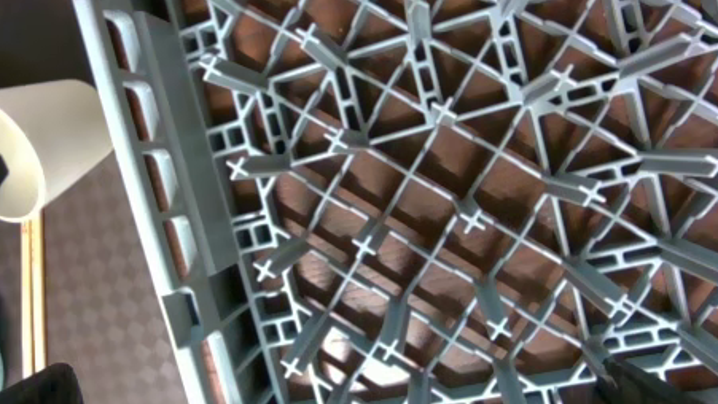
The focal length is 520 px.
(1) Kindly provide the distance between pixel <357, 355> and pixel <273, 72>. Answer in cm.
Solution: 19.9
(2) How distant is pixel <301, 83> from pixel <462, 150>? Answer in cm.
Solution: 11.0
(3) Quick one: depth of pixel <273, 72>? Answer in cm.
Solution: 33.4
(4) At what distance from the camera does pixel <150, 398> appear? Answer in cm.
Solution: 37.7
(5) what is distance of pixel <628, 2> to the camera
Answer in cm.
Solution: 29.9
